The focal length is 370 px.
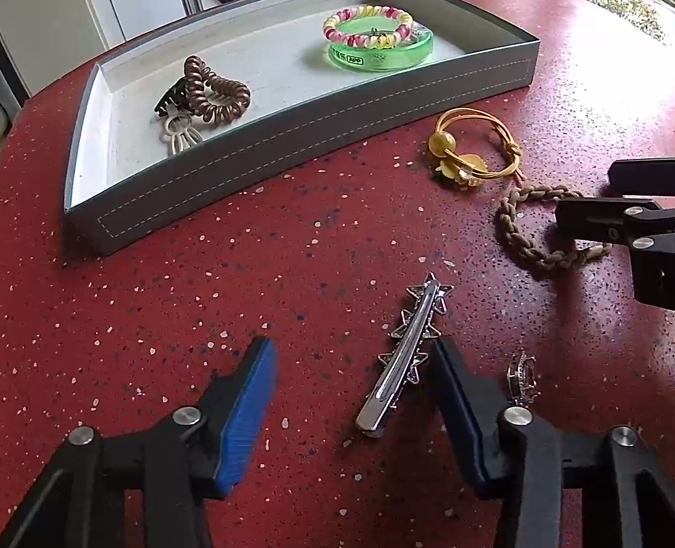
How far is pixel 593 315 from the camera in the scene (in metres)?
0.127

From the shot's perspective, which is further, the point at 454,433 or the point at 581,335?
the point at 581,335

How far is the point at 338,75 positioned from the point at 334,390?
0.641 feet

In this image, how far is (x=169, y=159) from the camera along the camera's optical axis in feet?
0.472

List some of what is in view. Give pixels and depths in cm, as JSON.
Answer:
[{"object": "silver star hair clip", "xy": [399, 357], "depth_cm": 12.3}]

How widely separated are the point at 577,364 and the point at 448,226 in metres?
0.080

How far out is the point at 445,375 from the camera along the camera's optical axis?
3.84 inches

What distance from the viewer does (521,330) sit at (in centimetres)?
12.9

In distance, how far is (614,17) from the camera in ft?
0.981

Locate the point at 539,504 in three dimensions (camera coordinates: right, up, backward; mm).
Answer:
(35, -42, -51)

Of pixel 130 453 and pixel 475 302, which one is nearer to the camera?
pixel 130 453

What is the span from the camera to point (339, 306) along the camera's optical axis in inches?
5.63

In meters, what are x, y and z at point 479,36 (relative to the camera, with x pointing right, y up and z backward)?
(0.106, 0.178, -0.225)

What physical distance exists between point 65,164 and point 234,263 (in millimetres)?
196

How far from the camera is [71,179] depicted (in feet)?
0.497

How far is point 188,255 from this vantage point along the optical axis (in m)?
0.163

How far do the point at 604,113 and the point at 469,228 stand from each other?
0.161 metres
